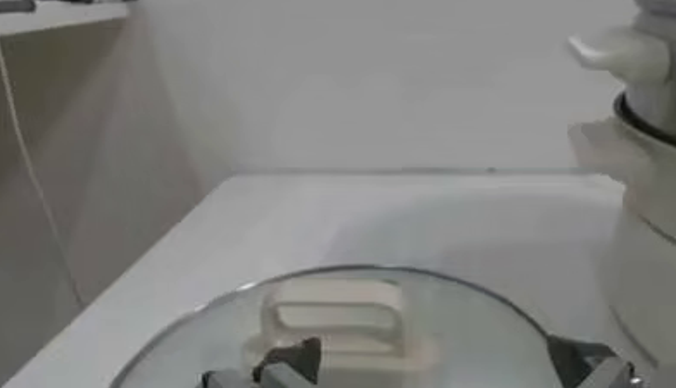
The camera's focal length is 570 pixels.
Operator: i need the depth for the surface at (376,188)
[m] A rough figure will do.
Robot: roughly 0.66 metres
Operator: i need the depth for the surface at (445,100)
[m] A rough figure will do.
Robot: roughly 0.66 metres
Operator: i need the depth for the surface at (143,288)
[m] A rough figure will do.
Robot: roughly 0.49 metres
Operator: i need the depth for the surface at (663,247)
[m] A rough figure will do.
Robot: roughly 0.31 metres
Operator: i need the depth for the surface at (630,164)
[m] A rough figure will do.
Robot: roughly 0.31 metres
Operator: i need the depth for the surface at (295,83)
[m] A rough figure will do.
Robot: roughly 0.69 metres
